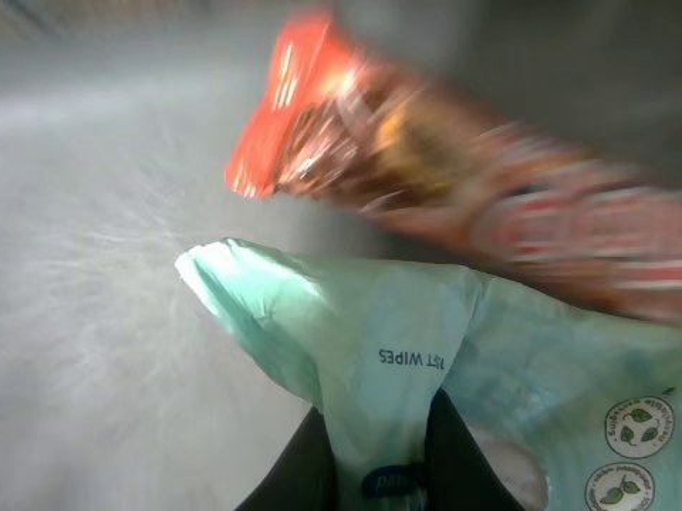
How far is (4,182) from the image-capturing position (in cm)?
13.4

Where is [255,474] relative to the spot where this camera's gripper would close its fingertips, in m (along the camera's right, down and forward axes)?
(-0.035, 0.043, 0.068)

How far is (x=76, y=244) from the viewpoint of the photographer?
141 millimetres

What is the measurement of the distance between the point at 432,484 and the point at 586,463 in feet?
0.298

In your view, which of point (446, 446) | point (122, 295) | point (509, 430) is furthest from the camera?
point (122, 295)

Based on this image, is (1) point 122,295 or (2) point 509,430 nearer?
(2) point 509,430

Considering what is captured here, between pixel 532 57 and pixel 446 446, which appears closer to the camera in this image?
pixel 446 446

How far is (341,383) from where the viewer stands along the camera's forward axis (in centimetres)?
8.3

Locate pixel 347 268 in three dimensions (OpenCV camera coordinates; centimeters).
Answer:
(0.2, 0.3, 10.0)

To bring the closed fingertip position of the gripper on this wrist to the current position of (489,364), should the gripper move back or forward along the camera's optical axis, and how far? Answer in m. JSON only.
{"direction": "forward", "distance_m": 0.023}

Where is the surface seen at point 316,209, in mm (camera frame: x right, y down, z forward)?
(-8, -15, 150)

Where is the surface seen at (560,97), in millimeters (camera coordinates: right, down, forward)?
(77, -56, 157)

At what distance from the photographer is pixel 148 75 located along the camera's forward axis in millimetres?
134

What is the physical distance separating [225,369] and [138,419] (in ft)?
0.105

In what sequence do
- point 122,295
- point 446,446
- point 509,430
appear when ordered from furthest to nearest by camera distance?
1. point 122,295
2. point 509,430
3. point 446,446

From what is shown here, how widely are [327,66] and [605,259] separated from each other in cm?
10.8

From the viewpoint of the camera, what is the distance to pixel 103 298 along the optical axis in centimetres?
14.5

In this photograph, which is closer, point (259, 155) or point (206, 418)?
point (259, 155)

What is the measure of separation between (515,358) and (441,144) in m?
0.062

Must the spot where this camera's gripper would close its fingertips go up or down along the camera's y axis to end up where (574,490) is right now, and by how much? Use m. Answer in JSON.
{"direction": "down", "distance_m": 0.034}

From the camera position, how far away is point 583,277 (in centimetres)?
15.0

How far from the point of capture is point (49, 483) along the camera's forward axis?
0.153 metres

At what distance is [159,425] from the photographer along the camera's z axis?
0.155m

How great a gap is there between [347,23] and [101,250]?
3.96 inches

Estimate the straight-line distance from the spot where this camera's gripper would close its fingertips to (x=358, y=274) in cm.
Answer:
3.0

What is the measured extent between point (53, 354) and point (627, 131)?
8.23 inches

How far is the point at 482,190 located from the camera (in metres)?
0.134
